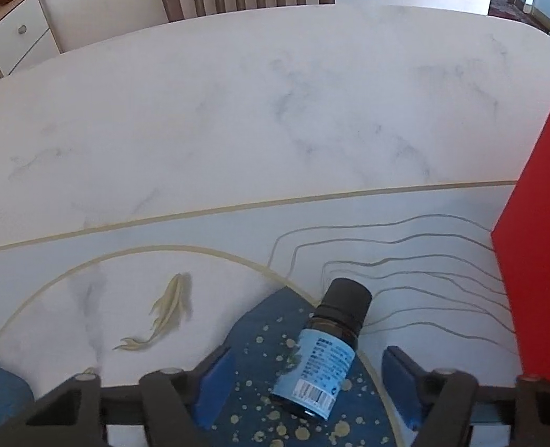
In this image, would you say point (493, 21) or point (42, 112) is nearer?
point (42, 112)

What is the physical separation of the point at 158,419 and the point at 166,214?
17.3 centimetres

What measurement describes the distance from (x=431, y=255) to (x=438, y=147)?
88mm

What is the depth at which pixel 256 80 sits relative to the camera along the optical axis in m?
0.309

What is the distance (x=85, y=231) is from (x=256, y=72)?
0.188m

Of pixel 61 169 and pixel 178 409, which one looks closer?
pixel 178 409

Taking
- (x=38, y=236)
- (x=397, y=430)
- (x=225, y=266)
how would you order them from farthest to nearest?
(x=38, y=236) → (x=225, y=266) → (x=397, y=430)

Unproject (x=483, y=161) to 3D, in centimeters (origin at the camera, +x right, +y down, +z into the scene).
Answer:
(13.7, -4.4, 23.2)

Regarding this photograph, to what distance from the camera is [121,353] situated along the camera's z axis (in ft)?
0.590

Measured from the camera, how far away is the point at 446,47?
1.074 ft

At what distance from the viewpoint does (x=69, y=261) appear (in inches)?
8.65

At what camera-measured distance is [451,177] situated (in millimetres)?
226

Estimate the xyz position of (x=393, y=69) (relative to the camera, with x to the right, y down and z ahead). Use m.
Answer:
(0.097, -0.132, 0.304)

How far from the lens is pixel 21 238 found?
0.784 feet

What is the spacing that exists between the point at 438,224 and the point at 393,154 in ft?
0.196

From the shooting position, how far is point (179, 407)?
0.246 feet

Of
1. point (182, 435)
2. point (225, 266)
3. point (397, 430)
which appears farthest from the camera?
point (225, 266)

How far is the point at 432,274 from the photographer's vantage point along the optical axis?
0.187m

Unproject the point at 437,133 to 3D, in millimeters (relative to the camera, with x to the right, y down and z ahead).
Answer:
(110, -64, 251)

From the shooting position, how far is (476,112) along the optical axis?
0.263 meters

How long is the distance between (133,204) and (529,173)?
0.224m

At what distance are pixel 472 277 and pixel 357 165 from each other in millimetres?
98

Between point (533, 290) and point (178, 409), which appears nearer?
point (178, 409)
